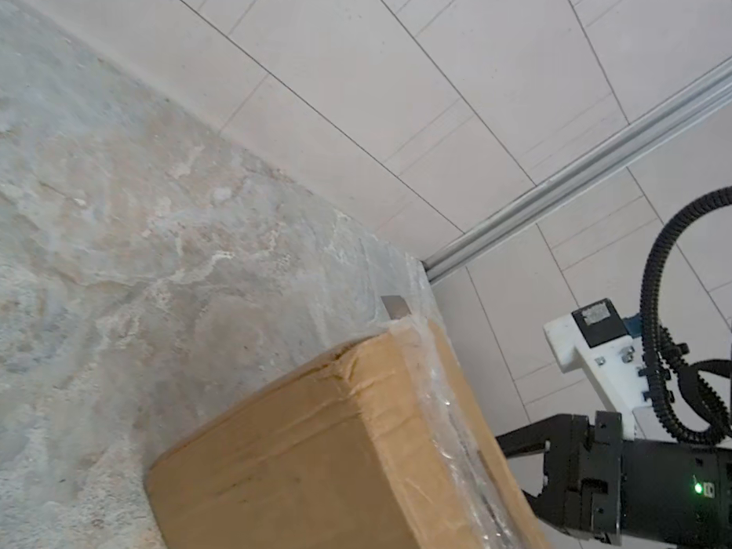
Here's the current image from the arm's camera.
For this image, determine the depth of the surface at (56, 500).
Answer: 24.1 centimetres
So how far away from us is the surface at (345, 193) in this picture?
Answer: 75.7 centimetres
Which is farther out, the surface at (56, 18) or the surface at (421, 365)?
Answer: The surface at (56, 18)
Say how far the surface at (421, 365) is from the surface at (153, 39).
Answer: 42.2 centimetres
How far is the surface at (153, 39) from me, looking through this camera?
Answer: 50.4 centimetres
The surface at (324, 365) — depth?
Answer: 23.5 centimetres
Find the depth of the surface at (249, 240).
Answer: 51.1 centimetres
